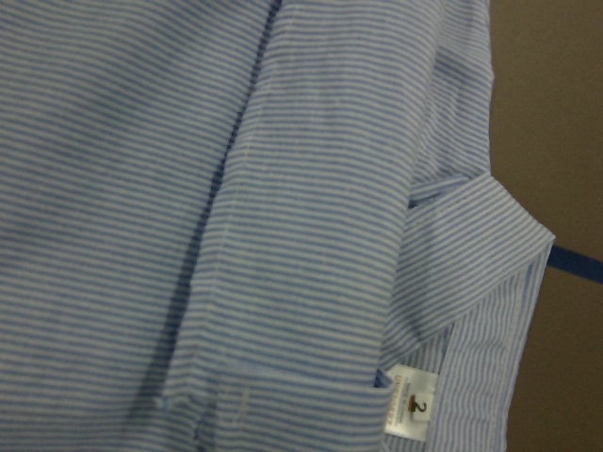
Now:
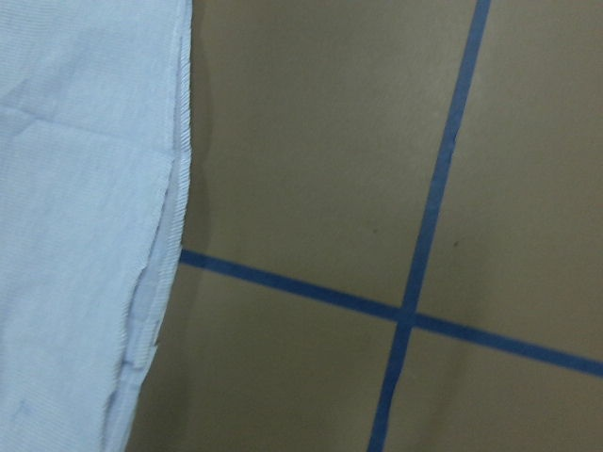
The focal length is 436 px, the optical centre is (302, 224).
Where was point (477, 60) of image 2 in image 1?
out of view
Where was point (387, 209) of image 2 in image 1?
out of view
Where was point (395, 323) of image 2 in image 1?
out of view
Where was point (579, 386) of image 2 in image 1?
out of view
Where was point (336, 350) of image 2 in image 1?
out of view
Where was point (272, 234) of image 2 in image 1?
out of view
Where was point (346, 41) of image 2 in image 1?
out of view
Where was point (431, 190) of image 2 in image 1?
out of view
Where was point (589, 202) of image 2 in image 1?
out of view
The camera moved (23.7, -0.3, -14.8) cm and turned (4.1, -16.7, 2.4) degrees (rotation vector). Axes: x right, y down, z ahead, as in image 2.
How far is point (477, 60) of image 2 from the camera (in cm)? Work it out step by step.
In image 1: out of view, so can't triangulate
Depth ≈ 31.1 cm
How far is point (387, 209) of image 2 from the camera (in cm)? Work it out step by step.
In image 1: out of view, so can't triangulate
Depth ≈ 29.7 cm
